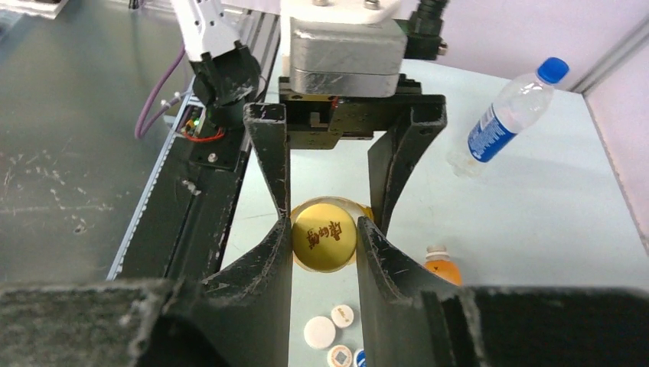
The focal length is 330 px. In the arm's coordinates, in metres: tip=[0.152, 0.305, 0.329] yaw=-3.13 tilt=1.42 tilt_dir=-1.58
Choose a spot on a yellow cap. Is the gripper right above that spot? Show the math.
Yellow cap: pixel (323, 225)
Spot straight below the gripper: (325, 223)
Gap right in the image ≈ -0.003 m
Gap up in the image ≈ -0.007 m
Image right, in the arm's axes = (cos(yaw), sin(yaw)) = (cos(-3.13), sin(-3.13)) = (-1.000, -0.012)
Image up, in the arm's axes = (-sin(yaw), cos(yaw)) = (0.012, -1.000)
Move = gap right × image right + gap up × image up = -0.003 × (-1.000, -0.012) + (-0.007) × (0.012, -1.000) = (0.003, 0.007) m
New position = tip + move = (0.152, 0.305) + (0.003, 0.007) = (0.155, 0.312) m
Distance to move = √(0.003² + 0.007²) = 0.008 m
Lined up (within 0.02 m)? 0.008 < 0.02, so yes
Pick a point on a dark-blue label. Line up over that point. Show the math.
Dark-blue label: pixel (490, 137)
Spot straight below the gripper: (325, 223)
Gap right in the image ≈ 0.279 m
Gap up in the image ≈ 0.249 m
Image right, in the arm's axes = (cos(yaw), sin(yaw)) = (cos(-3.13), sin(-3.13)) = (-1.000, -0.012)
Image up, in the arm's axes = (-sin(yaw), cos(yaw)) = (0.012, -1.000)
Move = gap right × image right + gap up × image up = 0.279 × (-1.000, -0.012) + 0.249 × (0.012, -1.000) = (-0.276, -0.252) m
New position = tip + move = (0.152, 0.305) + (-0.276, -0.252) = (-0.124, 0.053) m
Distance to move = √((-0.276)² + (-0.252)²) = 0.374 m
Lined up before moving (within 0.02 m)? 0.374 ≥ 0.02, so no
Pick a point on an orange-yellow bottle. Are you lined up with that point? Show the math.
Orange-yellow bottle: pixel (438, 264)
Spot straight below the gripper: (325, 223)
Gap right in the image ≈ 0.192 m
Gap up in the image ≈ 0.071 m, after correcting for the viewing angle (in raw pixels, the point is below the landing spot)
Image right, in the arm's axes = (cos(yaw), sin(yaw)) = (cos(-3.13), sin(-3.13)) = (-1.000, -0.012)
Image up, in the arm's axes = (-sin(yaw), cos(yaw)) = (0.012, -1.000)
Move = gap right × image right + gap up × image up = 0.192 × (-1.000, -0.012) + 0.071 × (0.012, -1.000) = (-0.191, -0.073) m
New position = tip + move = (0.152, 0.305) + (-0.191, -0.073) = (-0.039, 0.232) m
Distance to move = √((-0.191)² + (-0.073)²) = 0.204 m
Lined up (within 0.02 m)? 0.204 ≥ 0.02, so no
